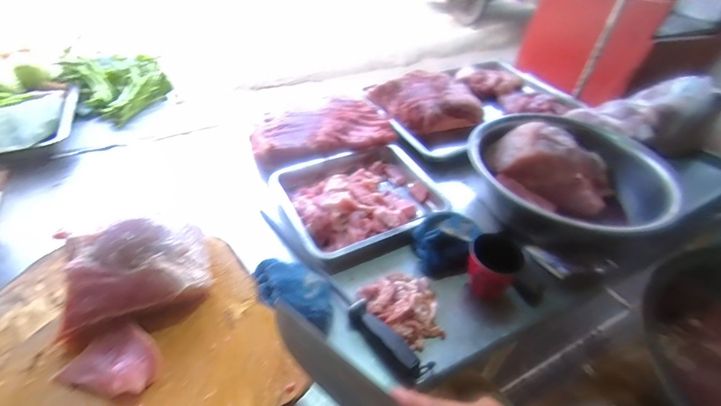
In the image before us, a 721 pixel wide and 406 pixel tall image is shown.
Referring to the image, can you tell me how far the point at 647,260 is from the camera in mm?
769

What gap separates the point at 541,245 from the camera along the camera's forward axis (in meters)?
0.675

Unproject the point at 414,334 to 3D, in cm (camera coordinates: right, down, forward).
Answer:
(7.9, 19.4, 54.1)

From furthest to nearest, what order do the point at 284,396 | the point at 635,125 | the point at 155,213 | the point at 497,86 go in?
the point at 497,86 → the point at 635,125 → the point at 155,213 → the point at 284,396

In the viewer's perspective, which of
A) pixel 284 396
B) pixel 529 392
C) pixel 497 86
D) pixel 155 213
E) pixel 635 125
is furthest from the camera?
pixel 497 86

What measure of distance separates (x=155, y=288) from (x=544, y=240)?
24.67 inches

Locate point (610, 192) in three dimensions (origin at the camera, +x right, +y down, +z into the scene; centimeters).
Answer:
(52.7, -2.1, 77.1)

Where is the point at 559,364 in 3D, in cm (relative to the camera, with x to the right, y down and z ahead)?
(57.8, 46.8, 106.1)

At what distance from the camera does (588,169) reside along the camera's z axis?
2.463ft

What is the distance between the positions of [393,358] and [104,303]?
35.3cm

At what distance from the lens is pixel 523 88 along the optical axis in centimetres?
120.2

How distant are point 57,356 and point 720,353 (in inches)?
44.07

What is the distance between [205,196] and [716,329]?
1.115 m

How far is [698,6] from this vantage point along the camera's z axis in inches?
68.00

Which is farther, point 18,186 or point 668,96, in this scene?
point 668,96

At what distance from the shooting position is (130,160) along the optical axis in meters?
0.797

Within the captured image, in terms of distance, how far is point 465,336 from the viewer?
22.05 inches

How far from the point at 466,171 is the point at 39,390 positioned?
78.7cm

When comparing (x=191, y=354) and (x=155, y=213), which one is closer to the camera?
(x=191, y=354)

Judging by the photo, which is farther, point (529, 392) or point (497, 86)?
point (497, 86)

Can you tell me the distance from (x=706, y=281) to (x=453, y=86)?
2.533 feet

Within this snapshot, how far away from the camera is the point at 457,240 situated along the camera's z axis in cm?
62.3

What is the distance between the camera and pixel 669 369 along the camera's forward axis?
2.456 feet
